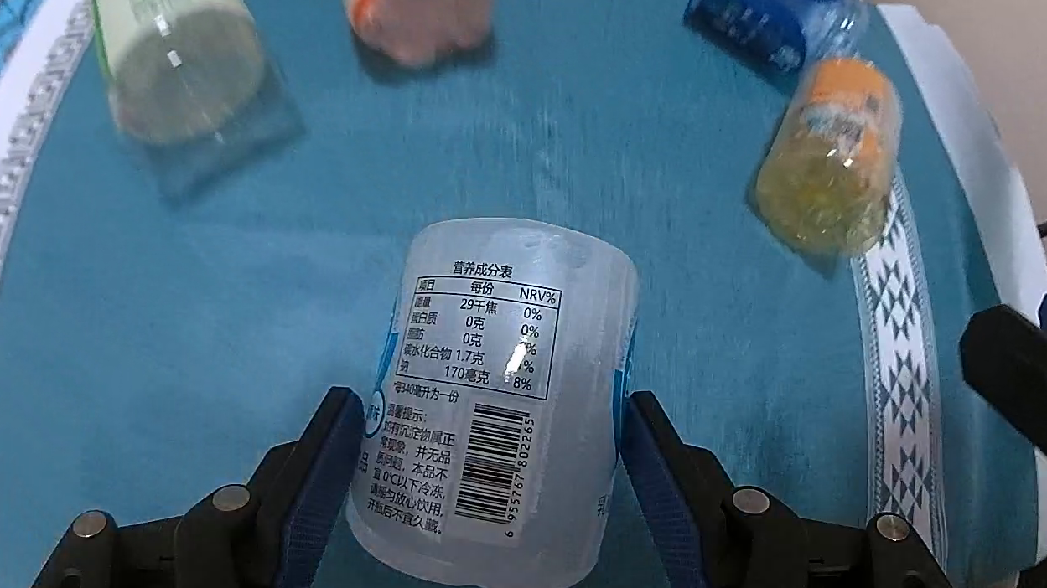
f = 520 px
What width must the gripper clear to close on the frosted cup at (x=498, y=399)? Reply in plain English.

Close to 1.9 in.

